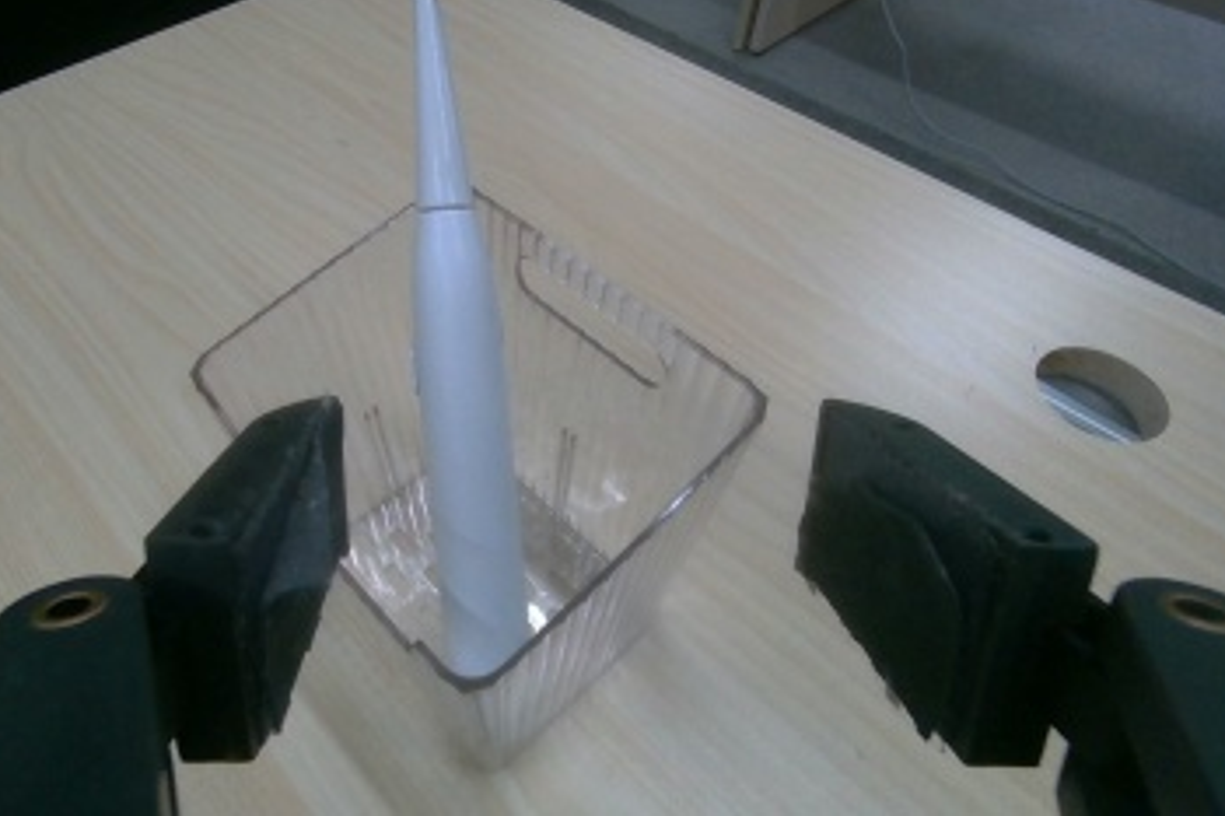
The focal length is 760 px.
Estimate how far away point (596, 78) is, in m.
0.454
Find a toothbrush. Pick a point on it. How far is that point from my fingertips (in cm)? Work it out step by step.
Where the fingertips would meet: at (566, 439), depth ≈ 11.2 cm
Toothbrush: at (460, 397), depth ≈ 19.7 cm
Ahead = object depth - fingertip depth = 19.7 - 11.2 = 8.5 cm
Right of the fingertips ≈ -2.1 cm
Down from the fingertips ≈ -0.6 cm
Distance = sqrt(ahead^2 + right^2 + down^2) = sqrt(8.5^2 + (-2.1)^2 + (-0.6)^2) = 8.8 cm
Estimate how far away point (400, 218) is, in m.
0.206
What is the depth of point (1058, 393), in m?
0.325
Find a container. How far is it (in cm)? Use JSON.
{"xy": [677, 369], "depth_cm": 18.2}
